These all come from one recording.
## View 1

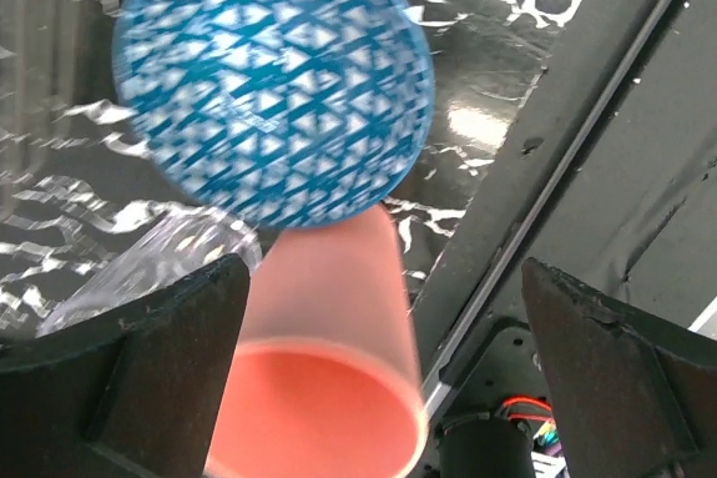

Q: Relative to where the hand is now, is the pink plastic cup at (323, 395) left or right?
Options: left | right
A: left
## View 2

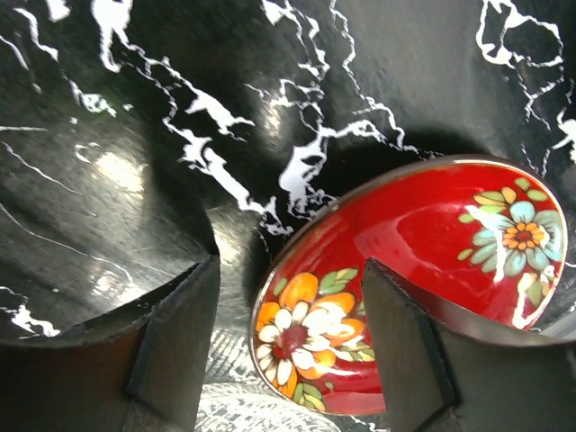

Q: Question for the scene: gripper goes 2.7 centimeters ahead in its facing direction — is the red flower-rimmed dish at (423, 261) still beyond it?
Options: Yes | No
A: No
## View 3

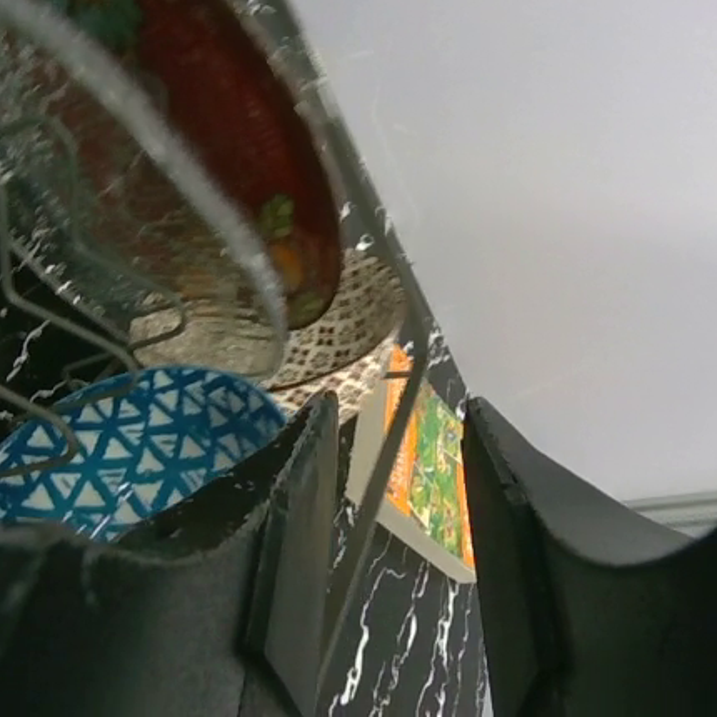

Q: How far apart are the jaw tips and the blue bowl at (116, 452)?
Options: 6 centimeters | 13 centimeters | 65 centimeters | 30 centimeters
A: 13 centimeters
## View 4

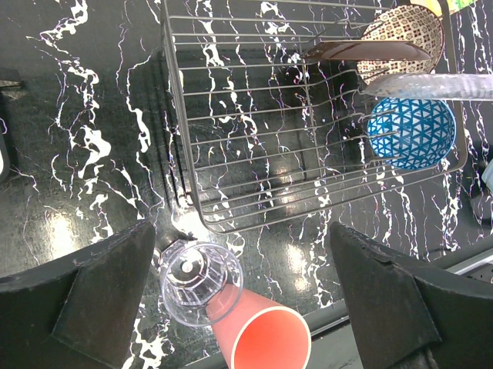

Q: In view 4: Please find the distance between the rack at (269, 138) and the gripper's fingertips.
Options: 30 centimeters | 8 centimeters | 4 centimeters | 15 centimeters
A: 30 centimeters
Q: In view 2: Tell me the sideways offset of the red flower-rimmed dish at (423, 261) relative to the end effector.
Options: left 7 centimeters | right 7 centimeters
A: right 7 centimeters
